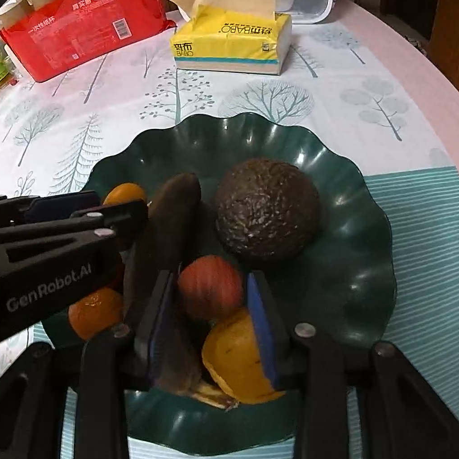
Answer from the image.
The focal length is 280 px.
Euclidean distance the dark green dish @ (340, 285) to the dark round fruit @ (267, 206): 7 cm.
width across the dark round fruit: 6 cm.
